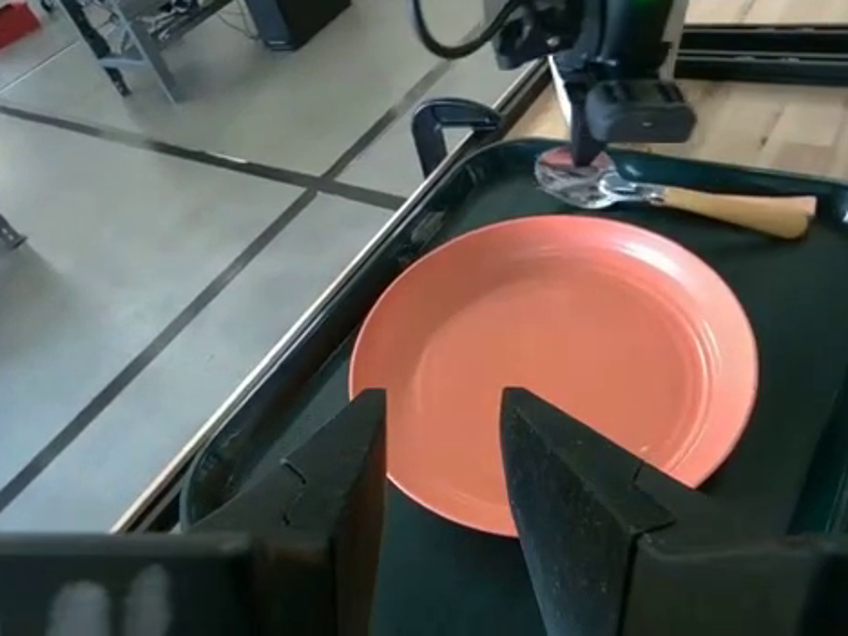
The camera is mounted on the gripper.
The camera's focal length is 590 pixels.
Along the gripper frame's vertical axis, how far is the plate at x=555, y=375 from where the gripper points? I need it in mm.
120 millimeters down
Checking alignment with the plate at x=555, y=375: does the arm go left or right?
right
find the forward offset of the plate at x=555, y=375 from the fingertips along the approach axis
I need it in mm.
266 millimeters
